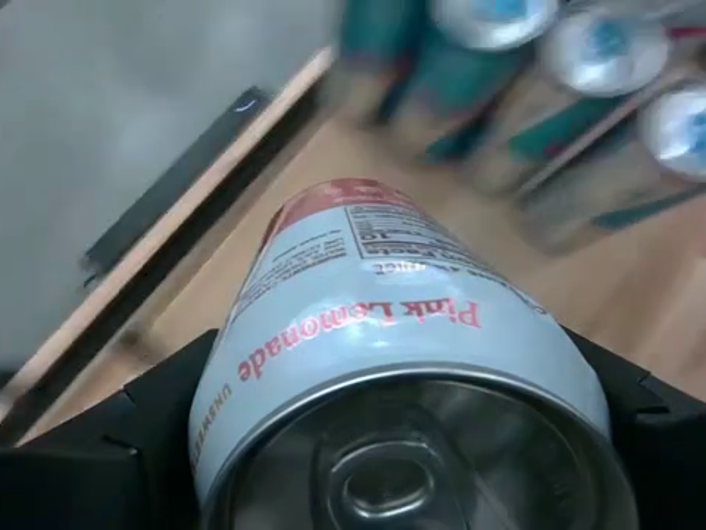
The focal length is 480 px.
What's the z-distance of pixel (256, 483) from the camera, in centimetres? 6.7
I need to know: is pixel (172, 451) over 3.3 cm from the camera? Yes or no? Yes.
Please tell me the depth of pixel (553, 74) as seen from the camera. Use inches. 9.2
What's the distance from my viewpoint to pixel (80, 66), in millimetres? 1360
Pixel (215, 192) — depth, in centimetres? 45.3
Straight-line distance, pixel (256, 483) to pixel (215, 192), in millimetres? 418
